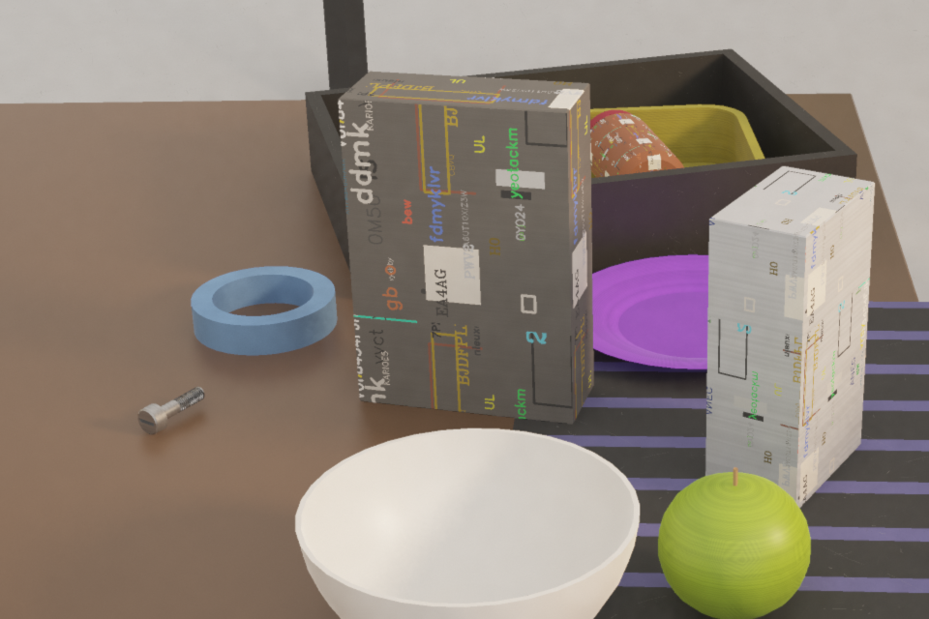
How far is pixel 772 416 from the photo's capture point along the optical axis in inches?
43.80

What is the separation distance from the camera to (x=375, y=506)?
3.517 ft

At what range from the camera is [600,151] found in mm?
1573

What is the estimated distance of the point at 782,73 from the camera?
4.141 metres

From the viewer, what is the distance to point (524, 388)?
4.075 ft

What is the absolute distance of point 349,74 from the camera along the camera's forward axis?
3912 mm

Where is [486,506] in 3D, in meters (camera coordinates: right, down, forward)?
(0.013, 0.114, 1.088)

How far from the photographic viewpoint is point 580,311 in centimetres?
123.3

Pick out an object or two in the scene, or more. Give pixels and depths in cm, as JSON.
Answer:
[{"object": "bolt", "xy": [160, 415], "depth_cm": 124.8}]

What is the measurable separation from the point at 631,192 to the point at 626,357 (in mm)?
197

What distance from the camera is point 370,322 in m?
1.257

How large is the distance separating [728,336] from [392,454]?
0.211 meters

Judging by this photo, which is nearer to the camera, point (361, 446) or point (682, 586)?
point (682, 586)

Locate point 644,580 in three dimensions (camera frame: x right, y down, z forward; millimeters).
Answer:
(103, 155, 1069)

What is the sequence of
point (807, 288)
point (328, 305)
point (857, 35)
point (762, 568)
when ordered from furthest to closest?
point (857, 35) > point (328, 305) > point (807, 288) > point (762, 568)

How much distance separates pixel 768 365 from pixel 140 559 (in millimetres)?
389

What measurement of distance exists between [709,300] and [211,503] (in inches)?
13.16

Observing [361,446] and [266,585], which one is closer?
[266,585]
